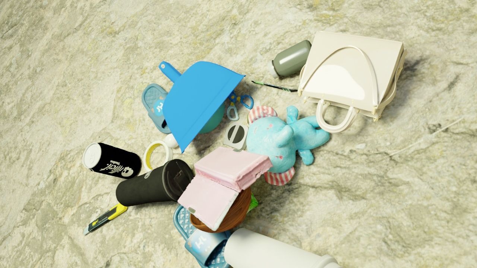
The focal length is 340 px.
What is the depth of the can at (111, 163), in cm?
95.8
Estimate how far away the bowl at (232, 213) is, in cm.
72.7
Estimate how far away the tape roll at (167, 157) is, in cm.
96.4
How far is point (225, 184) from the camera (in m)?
0.706
